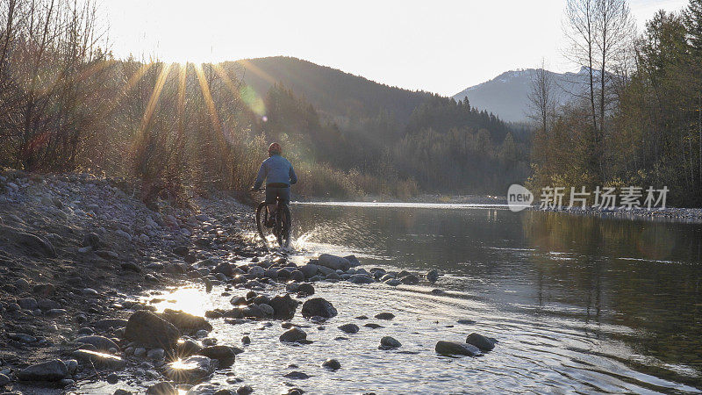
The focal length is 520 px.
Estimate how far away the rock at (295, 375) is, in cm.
385.4
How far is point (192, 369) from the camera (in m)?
3.81
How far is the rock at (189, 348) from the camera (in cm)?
424.2
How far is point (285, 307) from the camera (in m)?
5.91
